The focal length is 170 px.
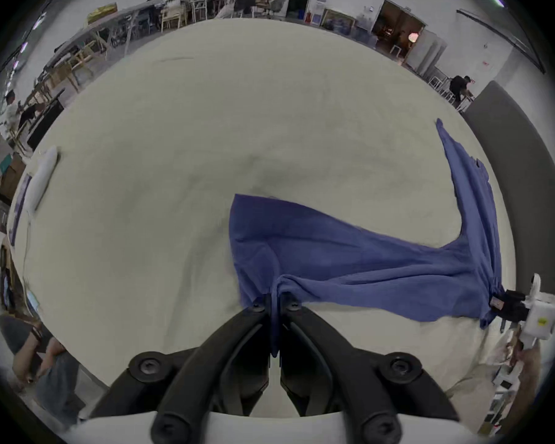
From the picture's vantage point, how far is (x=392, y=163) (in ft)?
0.560

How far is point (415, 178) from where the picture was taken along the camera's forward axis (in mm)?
171

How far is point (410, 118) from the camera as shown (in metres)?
0.308

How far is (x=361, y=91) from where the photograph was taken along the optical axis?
0.295m

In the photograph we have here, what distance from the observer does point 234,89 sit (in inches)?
7.10
